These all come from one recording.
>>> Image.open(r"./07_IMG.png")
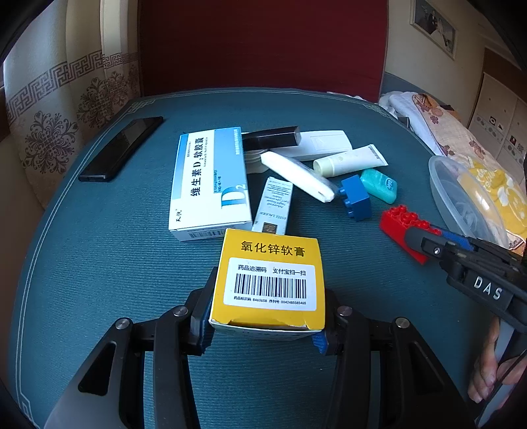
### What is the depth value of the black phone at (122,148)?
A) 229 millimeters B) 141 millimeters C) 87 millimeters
A)

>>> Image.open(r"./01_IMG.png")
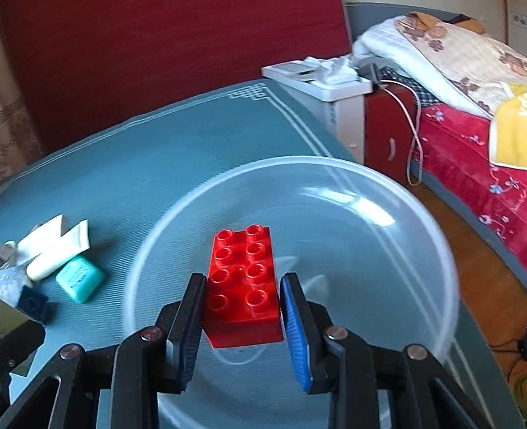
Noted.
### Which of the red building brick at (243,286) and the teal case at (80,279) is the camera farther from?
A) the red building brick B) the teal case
B)

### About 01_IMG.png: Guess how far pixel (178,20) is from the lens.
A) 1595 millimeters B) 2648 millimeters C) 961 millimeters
C)

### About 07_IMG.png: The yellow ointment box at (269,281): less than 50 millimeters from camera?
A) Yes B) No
B)

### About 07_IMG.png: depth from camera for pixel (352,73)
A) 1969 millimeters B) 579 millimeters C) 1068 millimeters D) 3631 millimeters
C)

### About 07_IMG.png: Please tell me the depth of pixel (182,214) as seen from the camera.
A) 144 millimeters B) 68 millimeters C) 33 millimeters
A)

